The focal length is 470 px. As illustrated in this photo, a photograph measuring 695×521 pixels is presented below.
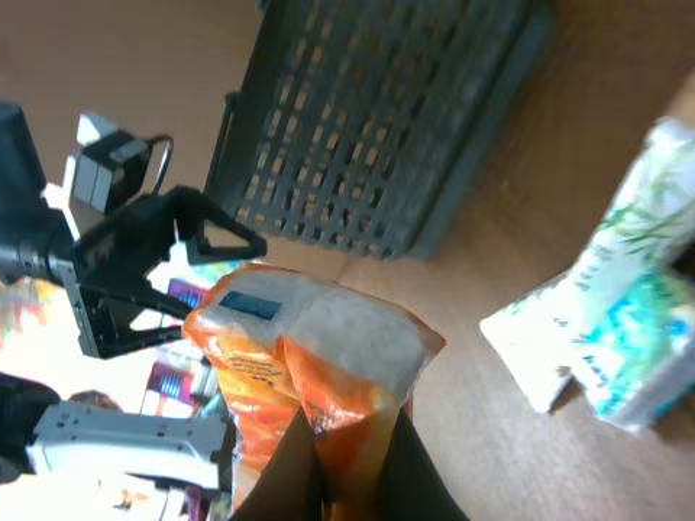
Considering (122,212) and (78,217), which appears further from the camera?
(122,212)

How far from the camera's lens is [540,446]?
1.004 feet

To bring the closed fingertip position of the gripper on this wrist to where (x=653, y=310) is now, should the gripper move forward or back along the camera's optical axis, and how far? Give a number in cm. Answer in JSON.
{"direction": "forward", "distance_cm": 12.8}

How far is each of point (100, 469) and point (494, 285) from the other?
44.8cm

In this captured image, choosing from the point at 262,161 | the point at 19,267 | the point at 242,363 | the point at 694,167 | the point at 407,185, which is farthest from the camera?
the point at 407,185

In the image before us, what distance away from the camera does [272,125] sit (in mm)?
478

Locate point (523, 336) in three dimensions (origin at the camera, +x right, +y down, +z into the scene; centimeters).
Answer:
(11.4, 4.9, 30.6)

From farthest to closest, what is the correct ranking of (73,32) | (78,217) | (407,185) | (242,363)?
(73,32) > (407,185) > (78,217) > (242,363)

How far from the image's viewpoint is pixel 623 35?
1.210ft

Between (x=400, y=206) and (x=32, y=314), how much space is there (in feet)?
9.708

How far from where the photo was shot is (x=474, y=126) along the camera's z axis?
522 mm

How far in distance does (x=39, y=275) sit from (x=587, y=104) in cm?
44.0

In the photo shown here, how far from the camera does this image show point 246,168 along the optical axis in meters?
0.491

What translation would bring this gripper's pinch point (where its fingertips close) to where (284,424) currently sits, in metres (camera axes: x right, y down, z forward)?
(-0.013, 0.001, 0.006)

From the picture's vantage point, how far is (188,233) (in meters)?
0.384

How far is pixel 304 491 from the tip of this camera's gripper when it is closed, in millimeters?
32

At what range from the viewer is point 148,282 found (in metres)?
0.306

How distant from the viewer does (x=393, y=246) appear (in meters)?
0.580

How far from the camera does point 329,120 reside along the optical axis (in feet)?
1.619

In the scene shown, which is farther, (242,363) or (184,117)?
(184,117)

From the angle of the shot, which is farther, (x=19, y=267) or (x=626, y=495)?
(x=19, y=267)

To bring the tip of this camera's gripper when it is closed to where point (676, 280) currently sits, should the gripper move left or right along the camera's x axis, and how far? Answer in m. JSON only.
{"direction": "right", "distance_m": 0.158}

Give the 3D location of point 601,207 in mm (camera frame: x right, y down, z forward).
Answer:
(178, -37, 328)

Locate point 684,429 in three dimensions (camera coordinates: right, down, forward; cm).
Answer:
(16.0, 8.0, 22.3)

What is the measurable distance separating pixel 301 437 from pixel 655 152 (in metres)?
0.237

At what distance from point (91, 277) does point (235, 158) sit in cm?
23.6

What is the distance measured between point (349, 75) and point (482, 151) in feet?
0.576
